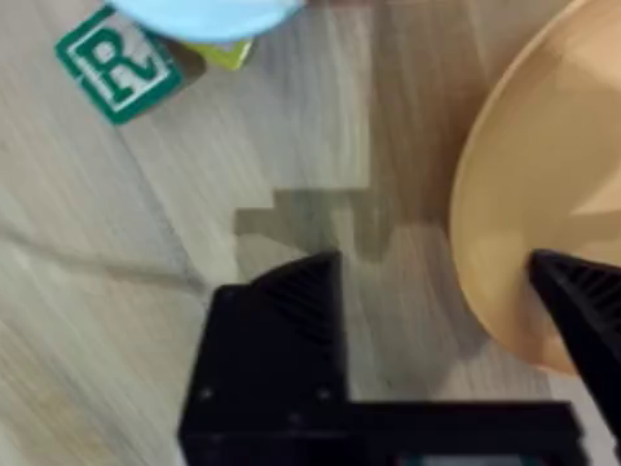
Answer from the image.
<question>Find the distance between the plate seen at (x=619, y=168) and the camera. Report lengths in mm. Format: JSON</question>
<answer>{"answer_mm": 193}</answer>
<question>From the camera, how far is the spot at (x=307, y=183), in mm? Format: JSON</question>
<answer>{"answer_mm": 201}</answer>
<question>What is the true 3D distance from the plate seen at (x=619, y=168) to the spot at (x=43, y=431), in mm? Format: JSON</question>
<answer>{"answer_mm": 303}</answer>
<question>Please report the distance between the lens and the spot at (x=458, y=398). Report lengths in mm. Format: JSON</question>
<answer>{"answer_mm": 239}</answer>
